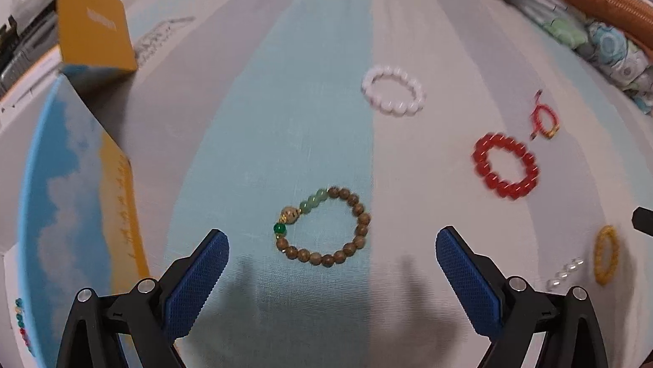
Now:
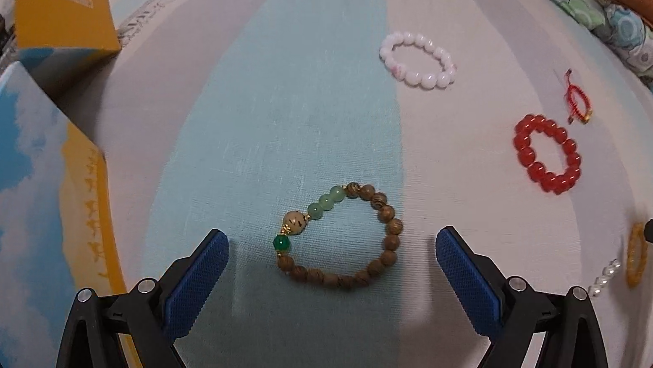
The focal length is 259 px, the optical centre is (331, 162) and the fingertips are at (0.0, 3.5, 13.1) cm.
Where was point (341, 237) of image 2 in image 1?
[324, 227]
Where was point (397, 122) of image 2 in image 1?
[371, 142]
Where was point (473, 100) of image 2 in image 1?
[439, 123]
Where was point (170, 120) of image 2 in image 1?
[189, 137]
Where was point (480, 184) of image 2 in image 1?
[439, 190]
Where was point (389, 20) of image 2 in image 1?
[373, 54]
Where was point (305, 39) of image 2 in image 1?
[300, 71]
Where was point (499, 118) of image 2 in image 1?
[462, 137]
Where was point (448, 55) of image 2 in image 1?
[420, 85]
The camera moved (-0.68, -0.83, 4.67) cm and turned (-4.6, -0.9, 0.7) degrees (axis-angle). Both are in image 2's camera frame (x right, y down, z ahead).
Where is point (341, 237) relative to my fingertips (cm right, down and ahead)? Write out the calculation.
In image 1: (324, 227)
Lens distortion: small
Without the rotation = (324, 227) rotated by (4.6, 0.9, -0.7) degrees = (329, 205)
Disparity in y = 205 - 237 = -32 px
Pixels from centre = 205 - 162 = 43 px
Depth = (focal length * move down - pixels from centre * move ahead) / disparity = (259 * (-0.83) - 43 * 4.67) / (-32) = (-214.97 - 200.81) / (-32) = -415.78 / (-32) = 13.0 cm
Right of the camera = (x - centre x) * depth / focal length = (341 - 331) * 13.0 / 259 = 0.5 cm
Down from the camera = (y - centre y) * depth / focal length = (237 - 162) * 13.0 / 259 = 3.8 cm
Offset = (right, down, depth) - fingertips = (0.5, 3.8, 13.0) - (0.0, 3.5, 13.1) = (0.5, 0.3, -0.1) cm
Between the fingers? yes
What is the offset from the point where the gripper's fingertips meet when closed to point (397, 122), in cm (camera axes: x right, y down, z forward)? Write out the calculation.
In image 1: (371, 142)
Lens distortion: small
Without the rotation = (371, 142) rotated by (4.6, 0.9, -0.7) degrees = (375, 120)
Disparity in x = 375 - 397 = -22 px
Pixels from centre = 375 - 331 = 44 px
Depth = (focal length * move right - pixels from centre * move ahead) / disparity = (259 * (-0.68) - 44 * 4.67) / (-22) = (-176.12 - 205.48) / (-22) = -381.6 / (-22) = 17.3 cm
Right of the camera: about 4.5 cm
Down from the camera: about -2.8 cm
Offset = (right, down, depth) - fingertips = (4.5, -2.8, 17.3) - (0.0, 3.5, 13.1) = (4.5, -6.3, 4.2) cm
Between the fingers? no
